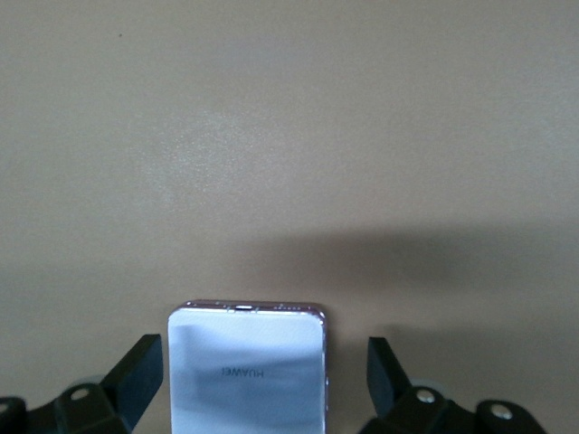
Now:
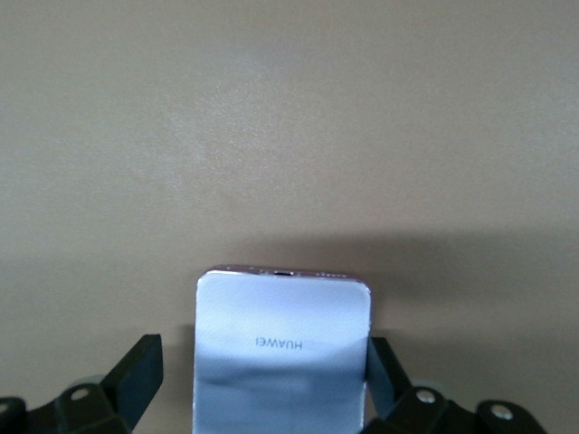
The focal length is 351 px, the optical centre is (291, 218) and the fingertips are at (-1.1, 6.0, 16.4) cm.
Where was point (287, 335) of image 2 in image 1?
[250, 365]
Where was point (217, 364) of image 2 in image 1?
[190, 393]
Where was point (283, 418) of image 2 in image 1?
out of view
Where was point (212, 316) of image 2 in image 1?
[182, 349]
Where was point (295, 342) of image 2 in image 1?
[257, 370]
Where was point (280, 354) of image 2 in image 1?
[244, 381]
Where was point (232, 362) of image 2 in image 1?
[202, 390]
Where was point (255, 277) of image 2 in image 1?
[218, 313]
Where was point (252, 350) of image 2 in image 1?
[219, 379]
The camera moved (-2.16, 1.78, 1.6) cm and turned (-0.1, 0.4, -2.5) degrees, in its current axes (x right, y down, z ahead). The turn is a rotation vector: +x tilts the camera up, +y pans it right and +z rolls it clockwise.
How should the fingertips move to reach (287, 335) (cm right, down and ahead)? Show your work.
Same point in image 1: (250, 365)
Lens distortion: small
With the camera's turn undone = (250, 365) rotated by (0.1, -0.4, 2.5) degrees = (241, 362)
Parallax in x = 241 - 287 = -46 px
Pixels from centre = 241 - 291 = -50 px
Depth = (focal length × move right - pixels from centre × move ahead) / parallax = (351 × (-2.16) - (-50) × 1.6) / (-46) = (-758.16 - (-80)) / (-46) = -678.16 / (-46) = 14.7 cm
Right of the camera = (x - centre x) × depth / focal length = (287 - 291) × 14.7 / 351 = -0.2 cm
Down from the camera = (y - centre y) × depth / focal length = (335 - 218) × 14.7 / 351 = 4.9 cm
From the fingertips = (right, down, depth) - fingertips = (-0.2, 4.9, 14.7) - (-1.1, 6.0, 16.4) = (0.9, -1.1, -1.7) cm
If I closed now, would that point be between the fingertips? maybe
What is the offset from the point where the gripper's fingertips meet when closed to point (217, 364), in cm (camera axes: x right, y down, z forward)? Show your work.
Same point in image 1: (190, 393)
Lens distortion: small
With the camera's turn undone = (190, 393) rotated by (0.1, -0.4, 2.5) degrees = (180, 388)
Parallax in x = 180 - 217 = -37 px
Pixels from centre = 180 - 291 = -111 px
Depth = (focal length × move right - pixels from centre × move ahead) / parallax = (351 × (-2.16) - (-111) × 1.6) / (-37) = (-758.16 - (-177.6)) / (-37) = -580.56 / (-37) = 15.7 cm
Right of the camera = (x - centre x) × depth / focal length = (217 - 291) × 15.7 / 351 = -3.3 cm
Down from the camera = (y - centre y) × depth / focal length = (364 - 218) × 15.7 / 351 = 6.5 cm
From the fingertips = (right, down, depth) - fingertips = (-3.3, 6.5, 15.7) - (-1.1, 6.0, 16.4) = (-2.2, 0.5, -0.7) cm
If I closed now, would that point be between the fingertips? maybe
